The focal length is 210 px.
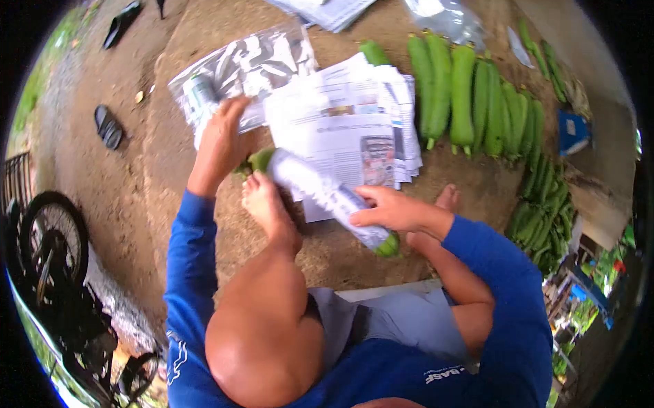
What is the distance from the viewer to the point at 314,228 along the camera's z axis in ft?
2.030

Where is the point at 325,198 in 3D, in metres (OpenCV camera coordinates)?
(-0.002, -0.010, 0.362)

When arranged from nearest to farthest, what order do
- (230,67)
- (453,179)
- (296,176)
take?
(296,176)
(230,67)
(453,179)

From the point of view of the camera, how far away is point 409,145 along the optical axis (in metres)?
0.483

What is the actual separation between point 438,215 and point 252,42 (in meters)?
0.573

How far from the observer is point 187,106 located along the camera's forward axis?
402 millimetres

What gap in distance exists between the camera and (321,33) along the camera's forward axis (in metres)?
0.415

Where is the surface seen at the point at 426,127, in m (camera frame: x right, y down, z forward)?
(0.253, -0.197, 0.473)

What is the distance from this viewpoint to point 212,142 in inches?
10.80

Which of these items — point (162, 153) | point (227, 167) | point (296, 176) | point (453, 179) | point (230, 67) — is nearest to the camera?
point (227, 167)

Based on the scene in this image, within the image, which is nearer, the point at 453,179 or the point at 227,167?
the point at 227,167

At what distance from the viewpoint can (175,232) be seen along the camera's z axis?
27.7 centimetres

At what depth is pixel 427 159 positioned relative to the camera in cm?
58.8

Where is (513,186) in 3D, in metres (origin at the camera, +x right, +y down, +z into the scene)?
(0.773, -0.079, 0.625)

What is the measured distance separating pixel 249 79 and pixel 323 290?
19.64 inches

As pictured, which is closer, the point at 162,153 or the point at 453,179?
the point at 162,153

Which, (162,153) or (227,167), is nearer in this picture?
(227,167)

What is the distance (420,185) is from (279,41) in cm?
56.6

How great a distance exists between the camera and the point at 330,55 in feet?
1.419

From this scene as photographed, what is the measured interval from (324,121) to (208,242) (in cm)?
38.2

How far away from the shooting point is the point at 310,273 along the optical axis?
694mm

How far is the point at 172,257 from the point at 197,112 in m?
0.326

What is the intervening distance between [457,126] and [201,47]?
2.315 feet
